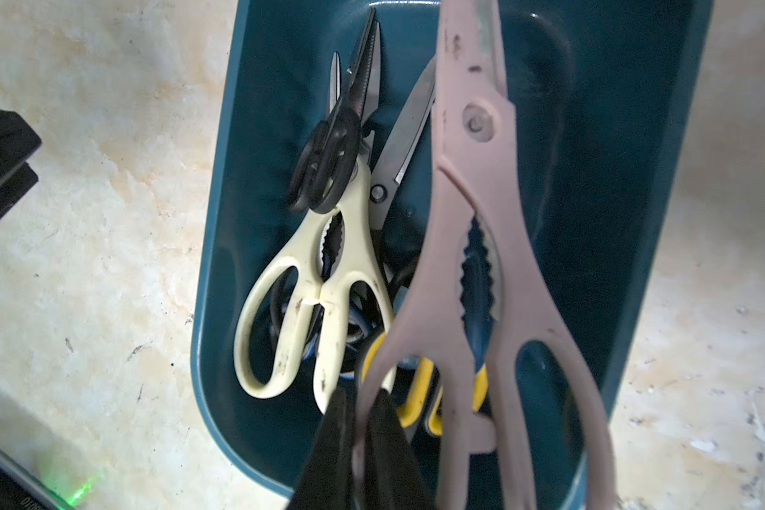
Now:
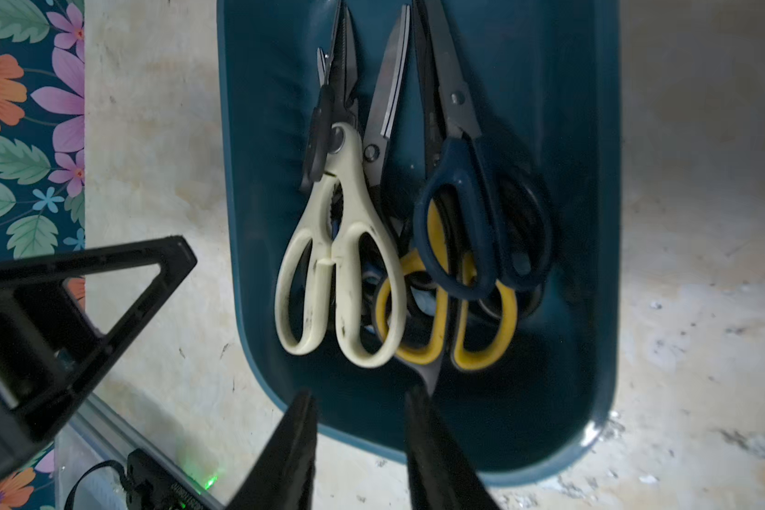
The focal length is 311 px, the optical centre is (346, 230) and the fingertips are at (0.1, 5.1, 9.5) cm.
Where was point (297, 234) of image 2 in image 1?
[280, 259]
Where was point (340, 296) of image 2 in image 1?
[324, 346]
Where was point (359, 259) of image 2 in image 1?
[348, 307]
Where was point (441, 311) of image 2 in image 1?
[423, 378]
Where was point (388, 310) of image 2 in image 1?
[372, 370]
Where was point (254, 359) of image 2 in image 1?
[202, 388]
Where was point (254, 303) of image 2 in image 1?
[213, 325]
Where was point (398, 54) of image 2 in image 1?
[426, 100]
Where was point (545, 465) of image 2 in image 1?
out of view
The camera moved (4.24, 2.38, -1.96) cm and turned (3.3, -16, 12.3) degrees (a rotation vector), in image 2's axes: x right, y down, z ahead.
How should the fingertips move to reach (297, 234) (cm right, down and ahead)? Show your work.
In image 1: (280, 259)
Lens distortion: small
Without the rotation = (280, 259) rotated by (-3.3, 16, -12.3) degrees = (377, 281)
Parallax in x = 377 − 297 = 80 px
Pixels from centre = 377 − 346 = 31 px
Depth = (focal length × move right − pixels from centre × move ahead) / parallax = (311 × 4.24 − 31 × (-1.96)) / 80 = (1318.64 − (-60.76)) / 80 = 1379.4 / 80 = 17.2 cm
Right of the camera = (x − centre x) × depth / focal length = (297 − 346) × 17.2 / 311 = -2.7 cm
Down from the camera = (y − centre y) × depth / focal length = (234 − 230) × 17.2 / 311 = 0.2 cm
From the fingertips = (right, down, depth) − fingertips = (-2.7, 0.2, 17.2) − (0.1, 5.1, 9.5) = (-2.8, -4.9, 7.7) cm
Between the fingers? no
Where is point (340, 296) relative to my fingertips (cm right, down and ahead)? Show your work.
In image 1: (324, 346)
Lens distortion: small
Without the rotation = (324, 346) rotated by (-3.3, 16, -12.3) degrees = (441, 363)
Parallax in x = 441 − 340 = 101 px
Pixels from centre = 441 − 346 = 95 px
Depth = (focal length × move right − pixels from centre × move ahead) / parallax = (311 × 4.24 − 95 × (-1.96)) / 101 = (1318.64 − (-186.2)) / 101 = 1504.84 / 101 = 14.9 cm
Right of the camera ≈ -0.3 cm
Down from the camera ≈ 3.0 cm
From the fingertips = (right, down, depth) − fingertips = (-0.3, 3.0, 14.9) − (0.1, 5.1, 9.5) = (-0.4, -2.1, 5.4) cm
Between the fingers? no
